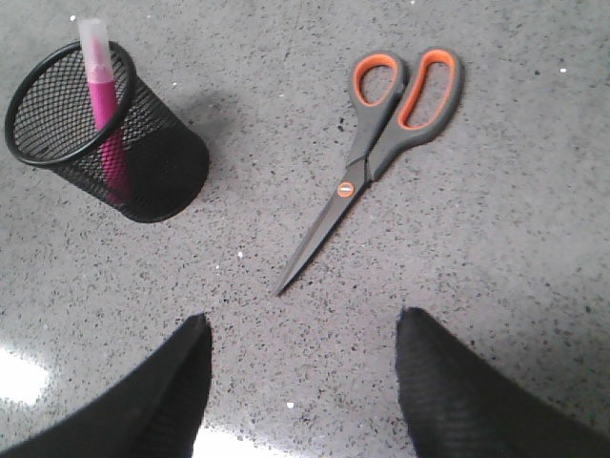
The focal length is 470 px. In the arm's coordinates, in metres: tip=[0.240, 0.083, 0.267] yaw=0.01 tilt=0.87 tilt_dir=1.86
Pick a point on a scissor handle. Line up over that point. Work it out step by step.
Scissor handle: at (398, 137)
Where the gripper would land: (405, 400)
Error right in the picture ≈ 0.019 m
Error up in the picture ≈ 0.154 m
Picture right, in the arm's axes = (cos(yaw), sin(yaw)) = (cos(0.01), sin(0.01)) = (1.000, 0.010)
Picture up, in the arm's axes = (-sin(yaw), cos(yaw)) = (-0.010, 1.000)
Move = error right × picture right + error up × picture up = 0.019 × (1.000, 0.010) + 0.154 × (-0.010, 1.000) = (0.017, 0.154) m
New position = tip + move = (0.240, 0.083) + (0.017, 0.154) = (0.257, 0.237) m
Distance to move = √(0.017² + 0.154²) = 0.155 m
Lined up already (within 0.02 m)? 0.155 ≥ 0.02, so no
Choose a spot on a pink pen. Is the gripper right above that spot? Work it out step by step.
Pink pen: at (98, 50)
Where the gripper would land: (405, 400)
Error right in the picture ≈ -0.140 m
Error up in the picture ≈ 0.195 m
Picture right, in the arm's axes = (cos(yaw), sin(yaw)) = (cos(0.01), sin(0.01)) = (1.000, 0.010)
Picture up, in the arm's axes = (-sin(yaw), cos(yaw)) = (-0.010, 1.000)
Move = error right × picture right + error up × picture up = -0.140 × (1.000, 0.010) + 0.195 × (-0.010, 1.000) = (-0.142, 0.194) m
New position = tip + move = (0.240, 0.083) + (-0.142, 0.194) = (0.098, 0.277) m
Distance to move = √((-0.142)² + 0.194²) = 0.240 m
Lined up (within 0.02 m)? 0.240 ≥ 0.02, so no
